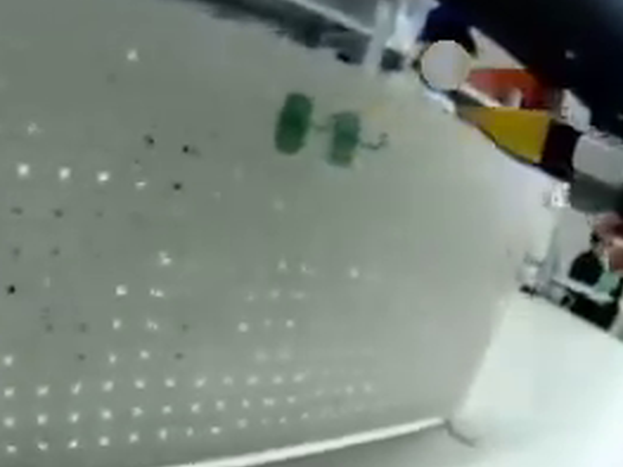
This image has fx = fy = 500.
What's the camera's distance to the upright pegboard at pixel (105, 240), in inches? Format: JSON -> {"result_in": 12.3}
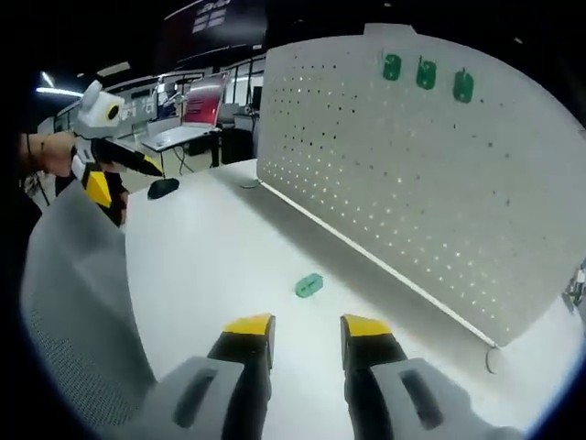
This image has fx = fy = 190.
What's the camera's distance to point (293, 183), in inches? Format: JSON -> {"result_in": 16.6}
